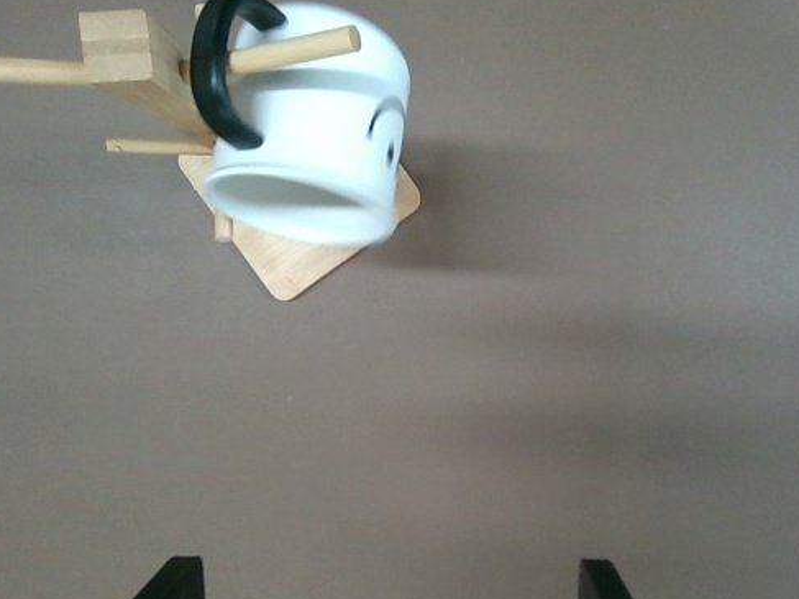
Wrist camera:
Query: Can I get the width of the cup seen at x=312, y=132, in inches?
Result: approx. 3.8in
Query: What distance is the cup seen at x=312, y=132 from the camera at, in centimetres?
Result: approx. 27.8cm
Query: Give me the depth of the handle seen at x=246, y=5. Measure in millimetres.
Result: approx. 257mm
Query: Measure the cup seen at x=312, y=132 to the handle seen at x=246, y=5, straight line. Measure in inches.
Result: approx. 2.1in
